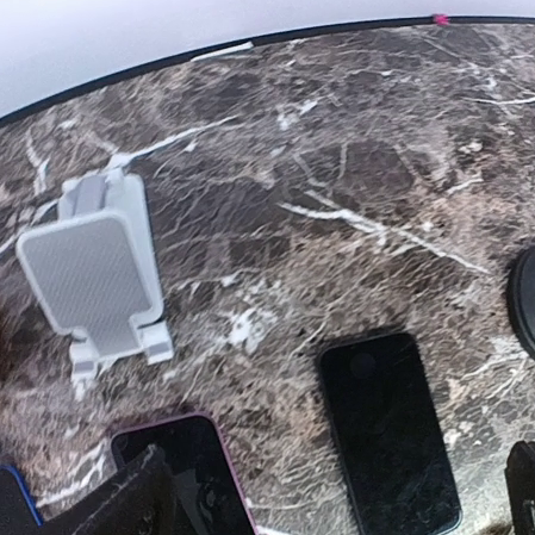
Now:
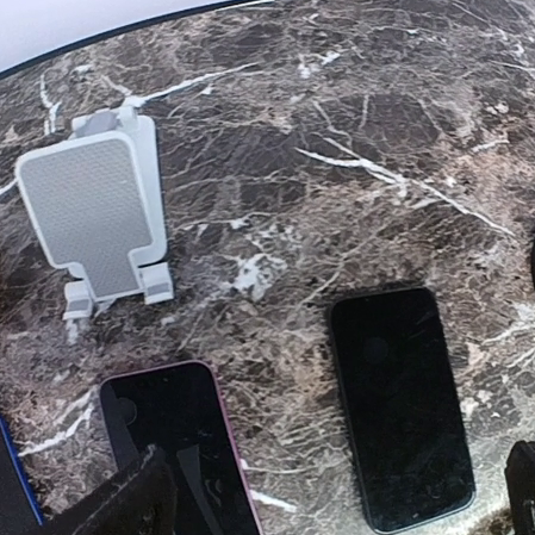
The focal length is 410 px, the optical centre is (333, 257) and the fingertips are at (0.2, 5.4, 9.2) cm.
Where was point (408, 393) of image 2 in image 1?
[394, 429]
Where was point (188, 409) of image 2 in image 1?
[195, 457]
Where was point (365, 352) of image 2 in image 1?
[353, 394]
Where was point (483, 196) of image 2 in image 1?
[458, 237]
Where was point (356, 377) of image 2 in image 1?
[347, 418]
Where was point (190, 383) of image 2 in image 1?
[194, 433]
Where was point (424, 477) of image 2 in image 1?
[414, 504]
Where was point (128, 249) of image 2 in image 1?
[128, 314]
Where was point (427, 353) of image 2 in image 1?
[410, 392]
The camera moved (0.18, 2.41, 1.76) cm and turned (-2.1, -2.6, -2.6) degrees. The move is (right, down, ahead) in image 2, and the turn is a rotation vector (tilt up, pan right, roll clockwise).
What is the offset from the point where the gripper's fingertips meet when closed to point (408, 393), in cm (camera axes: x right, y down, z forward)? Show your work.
In image 1: (394, 429)
Lens distortion: too large to triangulate
Estimated depth ≈ 23.0 cm
Right of the camera ≈ 4.4 cm
Down from the camera ≈ 8.0 cm
Offset = (right, down, depth) - fingertips = (4.4, 8.0, 23.0) - (0.2, 5.4, 9.2) = (4.2, 2.6, 13.8) cm
Between the fingers? no
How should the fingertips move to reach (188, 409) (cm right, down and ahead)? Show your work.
In image 1: (195, 457)
Lens distortion: too large to triangulate
Estimated depth ≈ 20.3 cm
Right of the camera ≈ -7.9 cm
Down from the camera ≈ 8.2 cm
Offset = (right, down, depth) - fingertips = (-7.9, 8.2, 20.3) - (0.2, 5.4, 9.2) = (-8.1, 2.8, 11.1) cm
Between the fingers? no
